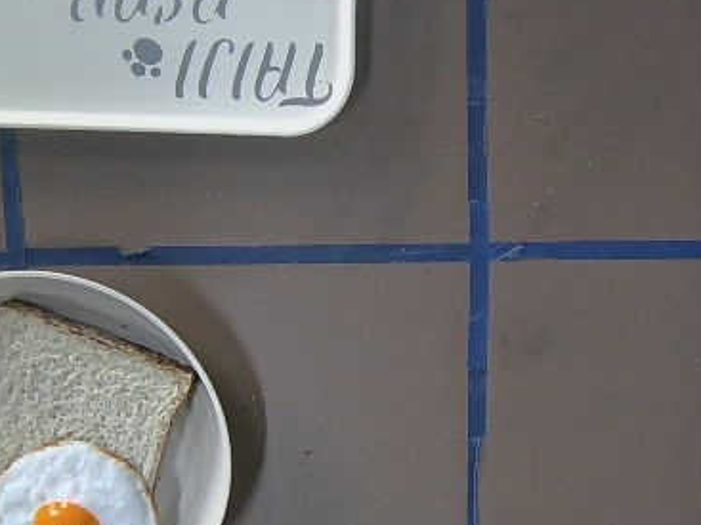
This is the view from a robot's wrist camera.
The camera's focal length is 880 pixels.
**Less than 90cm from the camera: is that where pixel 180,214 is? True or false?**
True

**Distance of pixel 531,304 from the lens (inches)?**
18.3in, roughly.

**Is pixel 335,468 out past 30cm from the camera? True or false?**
True

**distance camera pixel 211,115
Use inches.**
Roughly 18.4in.

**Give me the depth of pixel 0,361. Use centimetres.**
About 47.2cm from the camera.

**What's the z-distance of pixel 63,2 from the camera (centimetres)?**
About 46.9cm from the camera.

